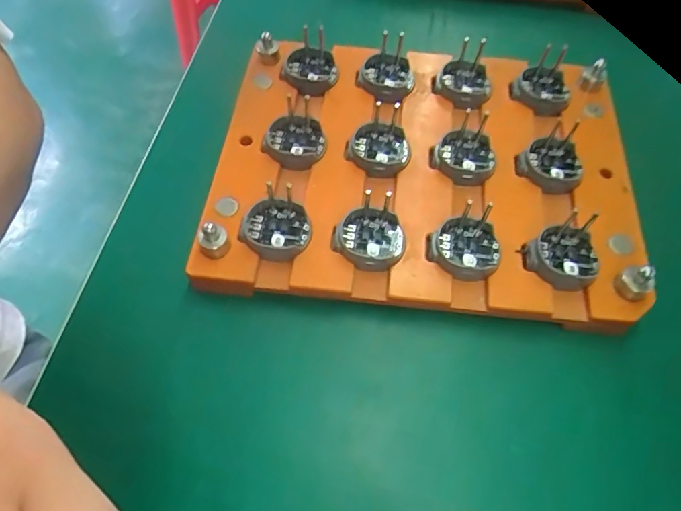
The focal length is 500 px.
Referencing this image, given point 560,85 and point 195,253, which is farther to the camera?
point 560,85

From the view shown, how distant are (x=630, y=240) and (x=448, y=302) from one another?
8.4 cm

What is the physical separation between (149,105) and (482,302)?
1282 millimetres

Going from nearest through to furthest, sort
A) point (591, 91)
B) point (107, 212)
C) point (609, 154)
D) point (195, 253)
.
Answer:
1. point (195, 253)
2. point (609, 154)
3. point (591, 91)
4. point (107, 212)

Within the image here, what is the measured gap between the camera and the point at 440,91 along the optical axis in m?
0.256

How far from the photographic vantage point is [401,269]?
0.207m

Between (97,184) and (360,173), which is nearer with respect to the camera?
(360,173)

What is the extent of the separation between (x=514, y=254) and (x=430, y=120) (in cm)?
8.0

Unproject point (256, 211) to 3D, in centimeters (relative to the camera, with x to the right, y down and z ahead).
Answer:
(-3.6, -1.9, 21.5)

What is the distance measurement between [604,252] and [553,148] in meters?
0.056

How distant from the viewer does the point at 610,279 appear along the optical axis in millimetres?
205

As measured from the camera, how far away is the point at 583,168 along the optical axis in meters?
0.232

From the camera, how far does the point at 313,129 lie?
0.781 feet

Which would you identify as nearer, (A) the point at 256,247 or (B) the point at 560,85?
(A) the point at 256,247

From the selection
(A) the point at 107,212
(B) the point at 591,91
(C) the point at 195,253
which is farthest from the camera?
(A) the point at 107,212

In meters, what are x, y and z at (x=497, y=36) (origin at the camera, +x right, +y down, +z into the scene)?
(0.104, -0.145, 0.332)

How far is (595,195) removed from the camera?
0.739 ft

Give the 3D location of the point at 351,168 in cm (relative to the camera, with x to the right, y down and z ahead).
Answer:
(0.5, -4.1, 23.4)

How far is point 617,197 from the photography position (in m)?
0.227

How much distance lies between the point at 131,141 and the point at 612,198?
43.33 inches

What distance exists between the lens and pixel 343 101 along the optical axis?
0.258m

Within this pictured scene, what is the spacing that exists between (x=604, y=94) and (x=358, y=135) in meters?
0.128

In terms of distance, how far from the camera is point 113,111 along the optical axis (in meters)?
1.200
